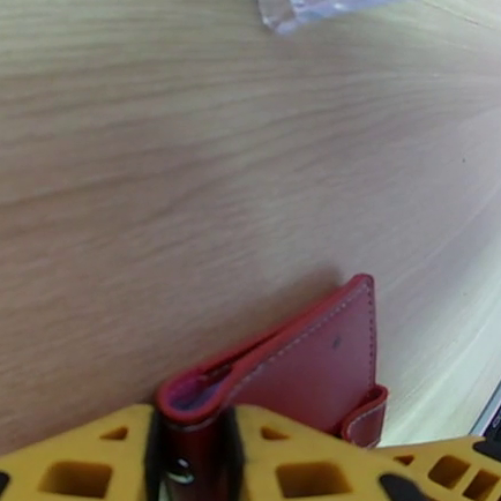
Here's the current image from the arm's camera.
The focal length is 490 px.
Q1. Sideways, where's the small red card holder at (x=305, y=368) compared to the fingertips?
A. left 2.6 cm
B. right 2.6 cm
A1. B

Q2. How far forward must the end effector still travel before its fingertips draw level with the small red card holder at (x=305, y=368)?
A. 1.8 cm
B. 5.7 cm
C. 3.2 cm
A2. A

